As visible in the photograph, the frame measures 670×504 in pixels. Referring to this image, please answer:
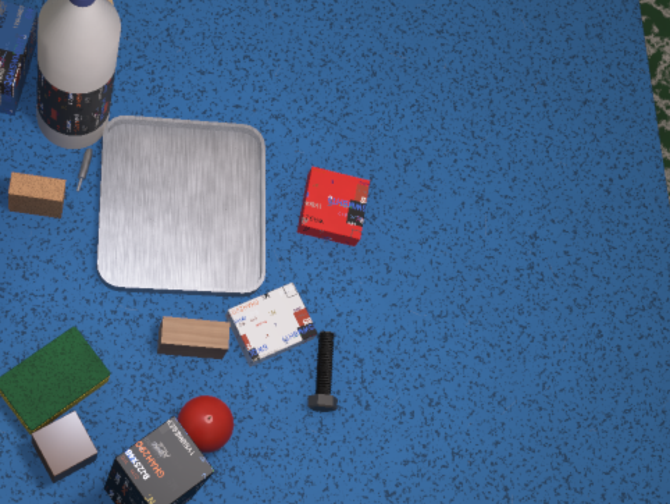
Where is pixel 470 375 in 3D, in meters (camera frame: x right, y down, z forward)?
(0.168, 0.153, 1.540)

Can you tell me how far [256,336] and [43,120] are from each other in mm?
365

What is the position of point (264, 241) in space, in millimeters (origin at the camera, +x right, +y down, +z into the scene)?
(-86, -13, 1515)

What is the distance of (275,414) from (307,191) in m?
0.280

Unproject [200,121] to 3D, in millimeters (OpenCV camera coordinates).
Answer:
(-169, -164, 1548)

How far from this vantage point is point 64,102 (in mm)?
1397

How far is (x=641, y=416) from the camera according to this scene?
1575mm

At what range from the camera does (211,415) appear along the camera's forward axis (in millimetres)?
1387

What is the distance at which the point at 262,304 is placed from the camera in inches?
58.22

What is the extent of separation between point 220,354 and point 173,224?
0.177 meters

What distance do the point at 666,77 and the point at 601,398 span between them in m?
1.342

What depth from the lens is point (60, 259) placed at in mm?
1467

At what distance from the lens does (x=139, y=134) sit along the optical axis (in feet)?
5.054

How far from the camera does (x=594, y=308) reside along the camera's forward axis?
1.610 metres

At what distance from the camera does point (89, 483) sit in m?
1.391

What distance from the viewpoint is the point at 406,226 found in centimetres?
158.7
